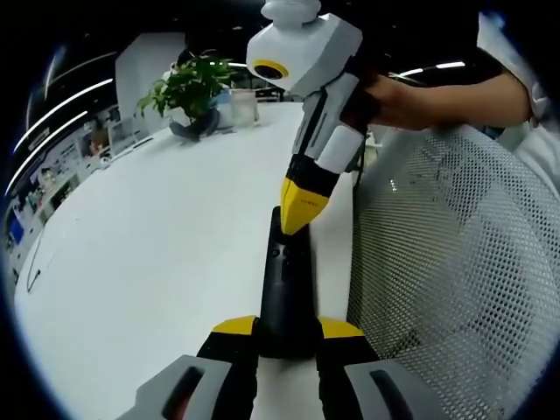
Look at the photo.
Operator: Would you say the slim black remote at [285, 283] lies more than 6 centimetres from where the camera is? Yes or no?
Robot: yes
Operator: Would you say the potted plant at [188, 86] lies more than 80 centimetres from where the camera is? Yes or no?
Robot: no
Operator: Would you say point [197, 216] lies more than 50 centimetres from where the camera is? Yes or no?
Robot: no
Operator: Would you say the round white table at [166, 236] lies more than 10 centimetres from where the camera is? Yes or no?
Robot: yes
Operator: Would you say point [138, 283] lies more than 6 centimetres from where the camera is? Yes or no?
Robot: yes
Operator: Would you say point [397, 102] lies more than 19 centimetres from where the camera is? Yes or no?
Robot: no
Operator: From the camera, how far is point [287, 118]?
Robot: 65.6 centimetres
